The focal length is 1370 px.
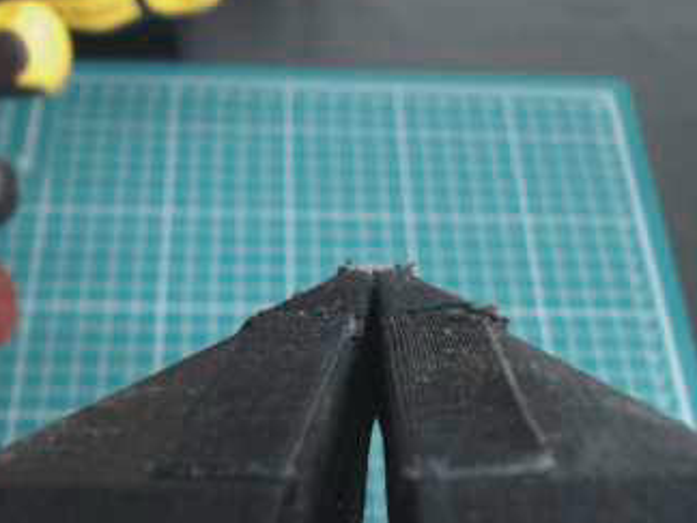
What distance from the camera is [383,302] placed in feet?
0.47

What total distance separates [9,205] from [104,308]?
0.606 ft

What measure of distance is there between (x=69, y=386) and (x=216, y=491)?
422 mm

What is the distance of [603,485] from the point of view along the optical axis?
7.5cm

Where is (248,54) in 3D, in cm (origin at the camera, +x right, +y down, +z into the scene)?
(-4.4, -9.1, 60.6)

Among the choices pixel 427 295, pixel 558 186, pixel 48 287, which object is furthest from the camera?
pixel 558 186

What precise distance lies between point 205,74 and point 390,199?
0.341 feet

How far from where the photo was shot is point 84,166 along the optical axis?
1.822ft

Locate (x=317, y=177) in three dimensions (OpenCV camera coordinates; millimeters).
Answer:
(-13, -34, 562)

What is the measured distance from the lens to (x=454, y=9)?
25.12 inches

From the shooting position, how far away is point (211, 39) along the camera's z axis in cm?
61.0

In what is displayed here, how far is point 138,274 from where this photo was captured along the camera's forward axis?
0.52 metres

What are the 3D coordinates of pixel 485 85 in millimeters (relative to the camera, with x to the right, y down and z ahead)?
(61, -79, 607)

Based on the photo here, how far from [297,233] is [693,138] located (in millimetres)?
186

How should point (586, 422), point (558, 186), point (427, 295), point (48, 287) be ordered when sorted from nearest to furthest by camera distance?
point (586, 422) < point (427, 295) < point (48, 287) < point (558, 186)

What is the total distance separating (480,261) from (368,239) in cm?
4.5

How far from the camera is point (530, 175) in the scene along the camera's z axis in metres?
0.57

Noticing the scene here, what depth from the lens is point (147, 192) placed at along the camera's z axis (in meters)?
0.55

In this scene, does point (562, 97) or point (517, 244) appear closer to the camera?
point (517, 244)

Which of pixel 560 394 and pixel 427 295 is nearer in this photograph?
pixel 560 394

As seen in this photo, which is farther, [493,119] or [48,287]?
[493,119]

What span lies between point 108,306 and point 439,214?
138 mm

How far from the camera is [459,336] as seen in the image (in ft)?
0.40
